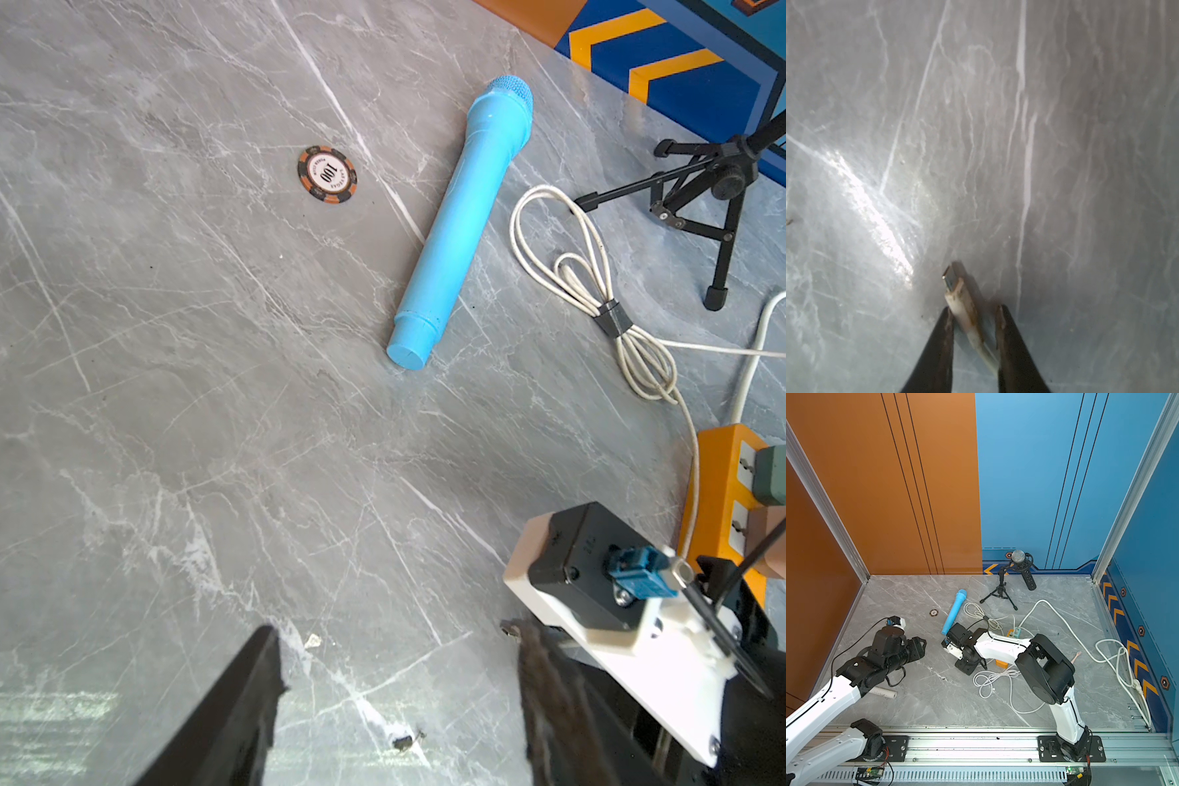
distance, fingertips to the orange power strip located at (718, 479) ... 33.7 centimeters.
